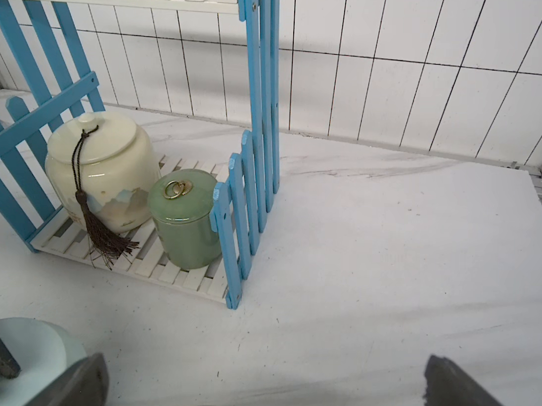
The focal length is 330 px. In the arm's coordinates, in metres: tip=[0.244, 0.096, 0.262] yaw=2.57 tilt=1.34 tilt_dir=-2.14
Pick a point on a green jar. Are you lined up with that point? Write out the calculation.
Green jar: pixel (180, 196)
Where the gripper would land if it went straight down: below the image
Gap right in the image ≈ -0.096 m
Gap up in the image ≈ 0.225 m
Image right, in the arm's axes = (cos(yaw), sin(yaw)) = (cos(2.57), sin(2.57)) = (-0.841, 0.541)
Image up, in the arm's axes = (-sin(yaw), cos(yaw)) = (-0.541, -0.841)
Move = gap right · image right + gap up · image up = -0.096 · (-0.841, 0.541) + 0.225 · (-0.541, -0.841) = (-0.041, -0.241) m
New position = tip + move = (0.244, 0.096) + (-0.041, -0.241) = (0.203, -0.145) m
Distance to move = √((-0.041)² + (-0.241)²) = 0.244 m
Lined up (within 0.02 m)? 0.244 ≥ 0.02, so no
